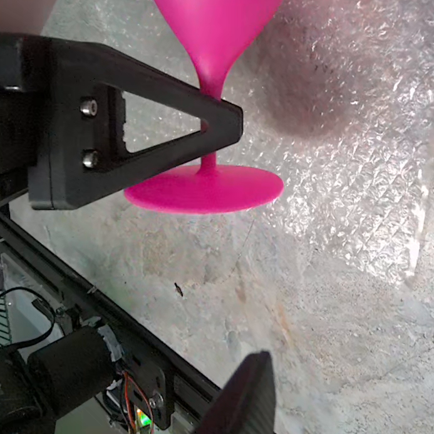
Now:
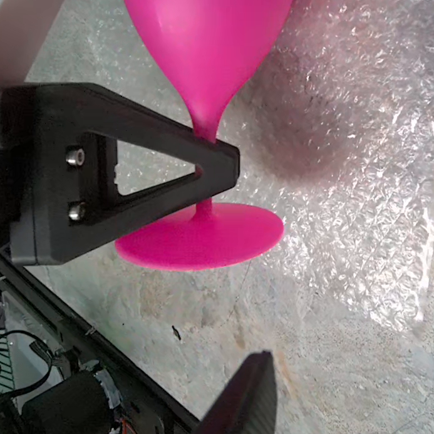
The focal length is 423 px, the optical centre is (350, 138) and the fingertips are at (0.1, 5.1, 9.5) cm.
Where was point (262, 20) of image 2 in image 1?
out of view
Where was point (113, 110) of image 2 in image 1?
[123, 65]
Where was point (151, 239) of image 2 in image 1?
[158, 190]
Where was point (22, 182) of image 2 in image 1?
[39, 128]
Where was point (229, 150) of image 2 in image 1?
[233, 108]
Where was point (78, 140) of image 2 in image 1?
[92, 91]
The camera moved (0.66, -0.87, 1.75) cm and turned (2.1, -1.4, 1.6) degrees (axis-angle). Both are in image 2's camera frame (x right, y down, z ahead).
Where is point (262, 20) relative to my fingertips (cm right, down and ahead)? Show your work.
In image 1: out of view, so can't triangulate
Estimated depth ≈ 17.4 cm
Right of the camera ≈ -3.7 cm
Down from the camera ≈ -4.5 cm
Offset = (right, down, depth) - fingertips = (-3.7, -4.5, 17.4) - (0.1, 5.1, 9.5) = (-3.8, -9.6, 7.9) cm
Between the fingers? no
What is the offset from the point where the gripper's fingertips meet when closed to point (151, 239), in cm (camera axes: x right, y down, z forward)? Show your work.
In image 1: (158, 190)
Lens distortion: small
Corrected for the turn = (158, 190) rotated by (-2.1, 1.4, -1.6) degrees = (171, 210)
Shift in y = 210 - 239 = -29 px
Pixels from centre = 210 - 138 = 72 px
Depth = (focal length × move down - pixels from centre × move ahead) / shift = (423 × (-0.87) - 72 × 1.75) / (-29) = (-368.01 - 126) / (-29) = -494.01 / (-29) = 17.0 cm
Right of the camera ≈ -8.1 cm
Down from the camera ≈ 3.8 cm
Offset = (right, down, depth) - fingertips = (-8.1, 3.8, 17.0) - (0.1, 5.1, 9.5) = (-8.2, -1.3, 7.5) cm
Between the fingers? no
